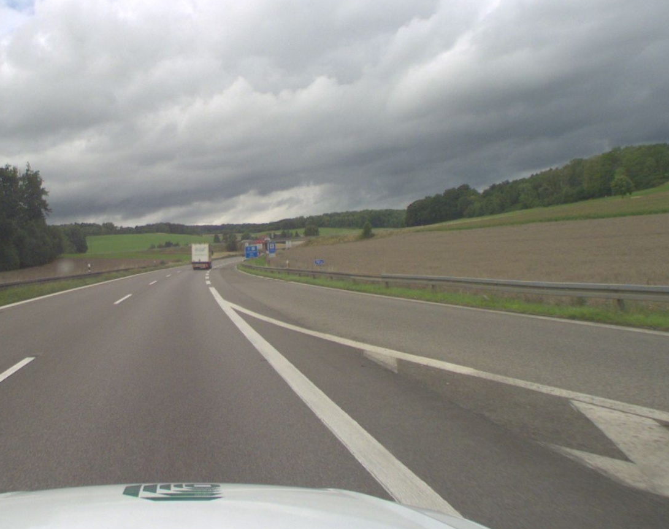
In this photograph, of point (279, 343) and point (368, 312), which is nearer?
point (279, 343)

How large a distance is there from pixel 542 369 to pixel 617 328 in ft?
17.5

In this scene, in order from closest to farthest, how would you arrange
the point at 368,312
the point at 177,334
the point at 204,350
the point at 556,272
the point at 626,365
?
the point at 626,365, the point at 204,350, the point at 177,334, the point at 368,312, the point at 556,272

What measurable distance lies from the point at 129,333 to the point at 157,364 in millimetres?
3889

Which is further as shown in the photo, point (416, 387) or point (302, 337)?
point (302, 337)

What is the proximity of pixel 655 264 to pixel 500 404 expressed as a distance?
3623cm

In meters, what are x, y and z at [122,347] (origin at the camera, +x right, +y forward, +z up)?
(-3.72, 9.89, -1.46)

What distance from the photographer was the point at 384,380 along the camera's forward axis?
7.90m

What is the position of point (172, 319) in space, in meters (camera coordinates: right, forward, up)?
(-4.22, 14.92, -1.42)

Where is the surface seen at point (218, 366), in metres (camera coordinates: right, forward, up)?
(-1.70, 8.44, -1.45)

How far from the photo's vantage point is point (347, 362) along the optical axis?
9050 millimetres

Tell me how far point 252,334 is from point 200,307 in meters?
7.04

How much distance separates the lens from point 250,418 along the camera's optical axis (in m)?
5.70

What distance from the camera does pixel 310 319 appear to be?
608 inches

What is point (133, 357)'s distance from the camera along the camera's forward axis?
29.2 ft

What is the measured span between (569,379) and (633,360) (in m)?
2.09

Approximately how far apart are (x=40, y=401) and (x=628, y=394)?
6211 mm

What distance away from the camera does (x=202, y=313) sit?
1683cm

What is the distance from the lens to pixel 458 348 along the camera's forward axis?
34.9 feet

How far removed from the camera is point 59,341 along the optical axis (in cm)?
1042

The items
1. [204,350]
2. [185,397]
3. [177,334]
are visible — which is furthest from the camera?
[177,334]

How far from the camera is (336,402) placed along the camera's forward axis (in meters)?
6.59

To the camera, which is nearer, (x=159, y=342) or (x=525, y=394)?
(x=525, y=394)
